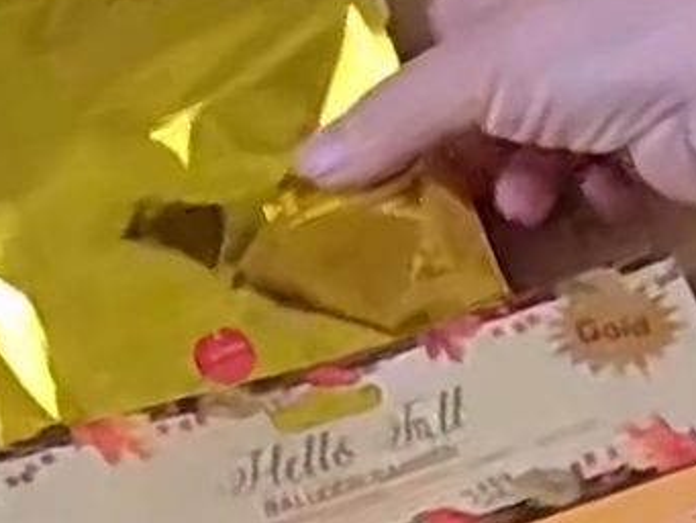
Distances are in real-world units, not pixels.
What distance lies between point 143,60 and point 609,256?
0.442 feet

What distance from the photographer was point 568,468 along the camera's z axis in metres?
0.363

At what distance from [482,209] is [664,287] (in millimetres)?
50

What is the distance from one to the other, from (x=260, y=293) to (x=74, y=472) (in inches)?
2.59

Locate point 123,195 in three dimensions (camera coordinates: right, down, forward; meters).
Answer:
(-0.058, -0.017, 0.382)

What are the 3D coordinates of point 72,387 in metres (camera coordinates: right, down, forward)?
(-0.067, 0.031, 0.357)

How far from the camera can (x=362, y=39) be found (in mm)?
388

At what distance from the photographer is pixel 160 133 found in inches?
15.30

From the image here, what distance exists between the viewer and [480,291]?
37.7cm

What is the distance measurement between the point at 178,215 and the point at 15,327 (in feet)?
0.168

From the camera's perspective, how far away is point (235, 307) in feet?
1.223

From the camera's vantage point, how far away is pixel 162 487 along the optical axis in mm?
349

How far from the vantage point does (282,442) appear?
36.1 centimetres

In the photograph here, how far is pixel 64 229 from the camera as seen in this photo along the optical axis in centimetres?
37.6

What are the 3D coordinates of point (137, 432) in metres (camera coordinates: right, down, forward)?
(-0.051, 0.041, 0.355)

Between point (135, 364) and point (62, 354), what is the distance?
0.018m

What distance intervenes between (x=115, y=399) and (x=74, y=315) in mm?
24

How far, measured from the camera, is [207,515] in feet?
1.141
